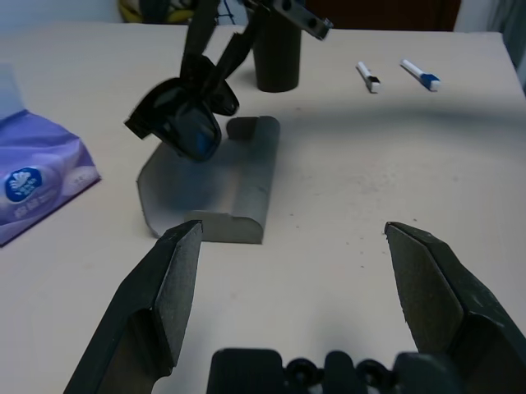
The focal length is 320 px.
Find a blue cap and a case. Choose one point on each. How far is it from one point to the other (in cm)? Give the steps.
Blue cap: pixel (431, 82), depth: about 40.4 cm
Case: pixel (209, 193), depth: about 27.0 cm
Difference across the image: about 29.2 cm
Depth difference = 40.4 - 27.0 = 13.4 cm
Distance = sqrt(difference across the image^2 + depth difference^2) = sqrt(29.2^2 + 13.4^2) = 32.1 cm
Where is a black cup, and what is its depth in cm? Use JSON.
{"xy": [274, 57], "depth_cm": 40.6}
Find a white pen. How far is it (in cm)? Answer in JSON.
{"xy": [367, 75], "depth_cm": 44.1}
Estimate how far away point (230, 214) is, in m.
0.216
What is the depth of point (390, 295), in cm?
18.7
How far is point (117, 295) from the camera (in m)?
0.077
